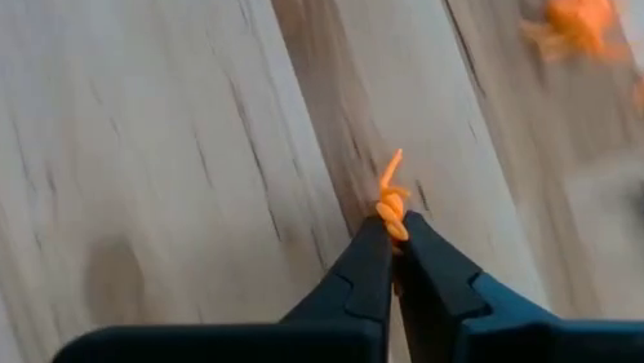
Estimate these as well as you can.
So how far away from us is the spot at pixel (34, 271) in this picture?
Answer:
0.118 m from the camera.
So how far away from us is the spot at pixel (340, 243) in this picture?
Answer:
0.109 m from the camera.
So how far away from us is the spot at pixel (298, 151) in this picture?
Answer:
0.110 m from the camera.
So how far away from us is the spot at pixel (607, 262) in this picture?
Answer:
0.102 m from the camera.
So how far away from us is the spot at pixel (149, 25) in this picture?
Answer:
0.113 m from the camera.
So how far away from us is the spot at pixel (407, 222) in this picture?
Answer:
0.101 m from the camera.
